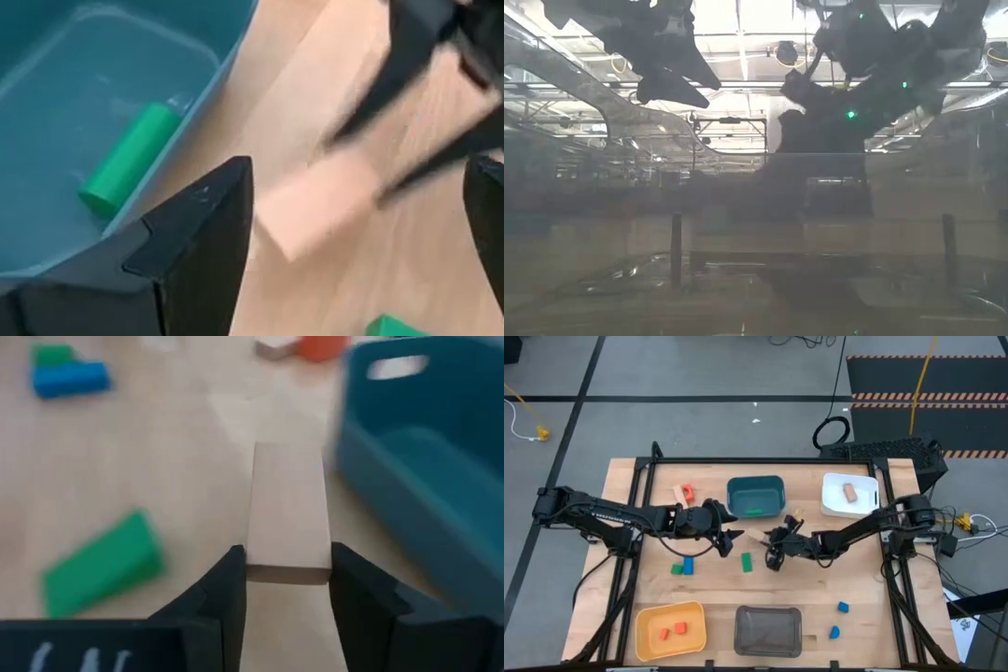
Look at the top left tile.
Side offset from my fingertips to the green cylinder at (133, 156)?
left by 0.101 m

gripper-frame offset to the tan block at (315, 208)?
left by 0.009 m, down by 0.059 m, forward by 0.083 m

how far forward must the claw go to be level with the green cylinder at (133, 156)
approx. 0.127 m

